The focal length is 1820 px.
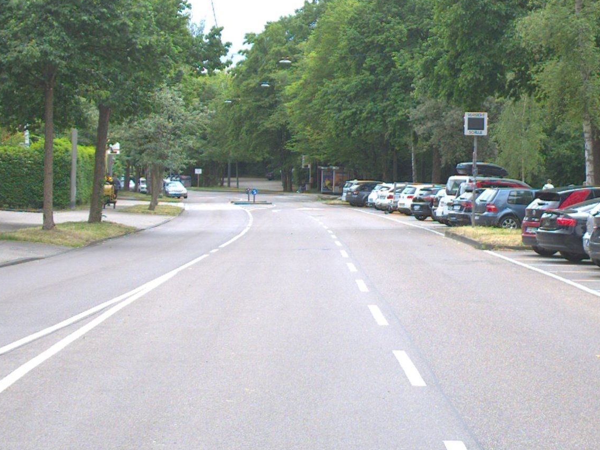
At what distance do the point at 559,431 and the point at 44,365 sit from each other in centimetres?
544

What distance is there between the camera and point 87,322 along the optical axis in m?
20.1

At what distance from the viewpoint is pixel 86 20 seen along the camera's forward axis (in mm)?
44169

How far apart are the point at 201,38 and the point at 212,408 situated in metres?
40.4

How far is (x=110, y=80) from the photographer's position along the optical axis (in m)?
47.5

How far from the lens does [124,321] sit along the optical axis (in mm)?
20050

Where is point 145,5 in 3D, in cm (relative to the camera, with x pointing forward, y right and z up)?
(4556, -386, 545)

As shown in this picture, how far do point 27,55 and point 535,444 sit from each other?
109 ft

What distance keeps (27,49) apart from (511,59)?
57.2ft

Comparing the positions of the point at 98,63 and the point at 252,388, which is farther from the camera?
the point at 98,63

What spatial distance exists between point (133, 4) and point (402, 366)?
2976 cm

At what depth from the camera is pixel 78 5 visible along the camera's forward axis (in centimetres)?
4359

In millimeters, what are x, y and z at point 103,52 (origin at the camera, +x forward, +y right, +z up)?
(46122, -4952, 4320)

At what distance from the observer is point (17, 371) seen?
15.0 meters

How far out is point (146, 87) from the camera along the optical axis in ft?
169

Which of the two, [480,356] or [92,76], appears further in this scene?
[92,76]

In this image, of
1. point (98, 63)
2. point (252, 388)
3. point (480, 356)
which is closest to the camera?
point (252, 388)

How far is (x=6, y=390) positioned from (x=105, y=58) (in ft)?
109

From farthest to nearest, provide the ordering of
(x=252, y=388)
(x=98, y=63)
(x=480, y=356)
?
1. (x=98, y=63)
2. (x=480, y=356)
3. (x=252, y=388)

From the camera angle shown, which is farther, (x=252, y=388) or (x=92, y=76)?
(x=92, y=76)

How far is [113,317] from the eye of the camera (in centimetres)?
2072

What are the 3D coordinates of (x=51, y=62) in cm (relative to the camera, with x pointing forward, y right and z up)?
(4537, -616, 400)

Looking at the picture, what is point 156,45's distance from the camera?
4457 centimetres
